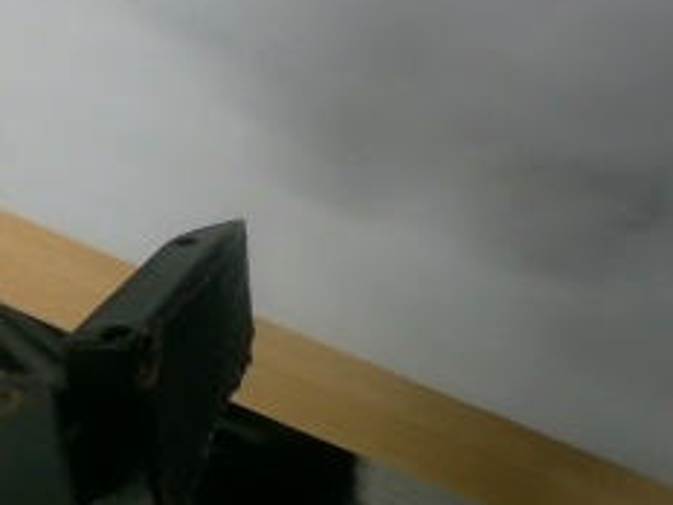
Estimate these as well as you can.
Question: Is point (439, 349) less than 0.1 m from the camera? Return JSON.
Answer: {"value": false}

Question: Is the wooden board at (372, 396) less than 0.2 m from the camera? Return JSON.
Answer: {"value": true}

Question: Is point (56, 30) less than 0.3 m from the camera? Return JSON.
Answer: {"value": true}

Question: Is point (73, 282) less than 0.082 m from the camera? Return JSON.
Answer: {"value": false}

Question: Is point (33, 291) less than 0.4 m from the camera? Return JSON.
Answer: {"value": true}

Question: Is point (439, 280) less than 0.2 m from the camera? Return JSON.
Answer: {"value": true}

